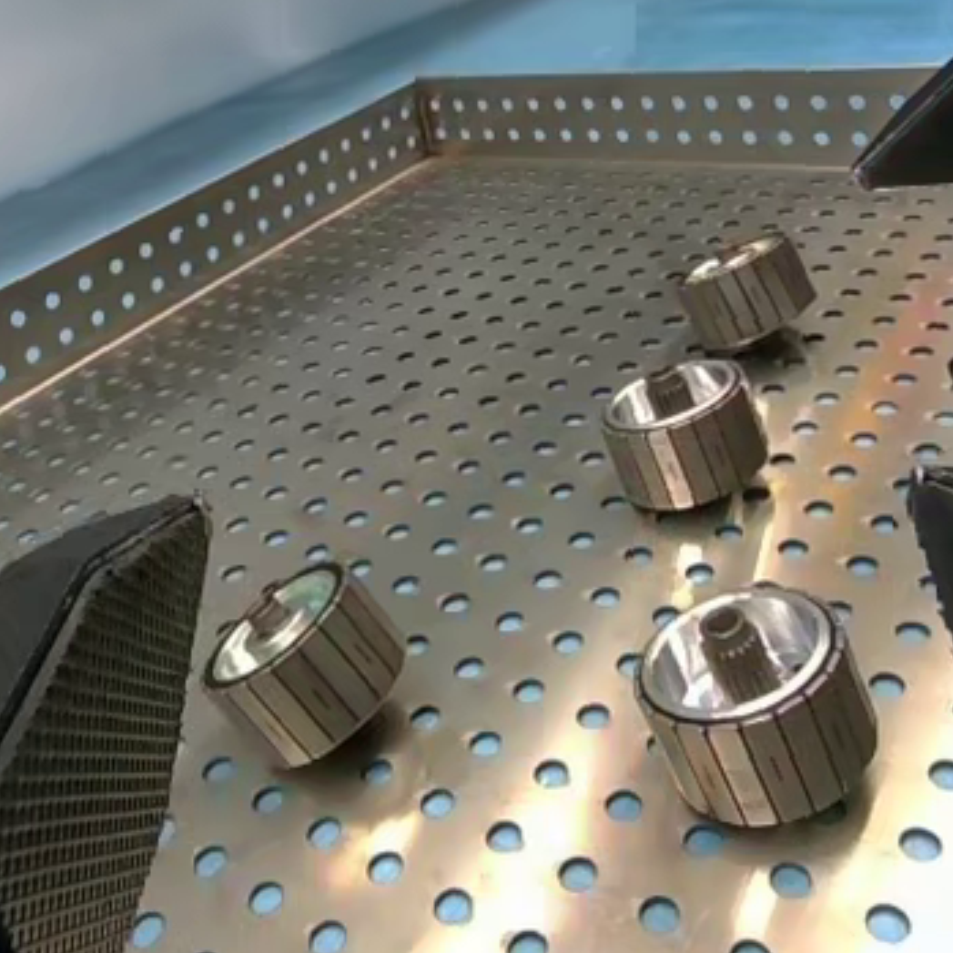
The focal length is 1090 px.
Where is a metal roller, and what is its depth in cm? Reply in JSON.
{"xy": [749, 689], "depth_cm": 18.1}
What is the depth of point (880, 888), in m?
0.177
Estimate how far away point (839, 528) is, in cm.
25.5
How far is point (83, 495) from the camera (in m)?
0.341
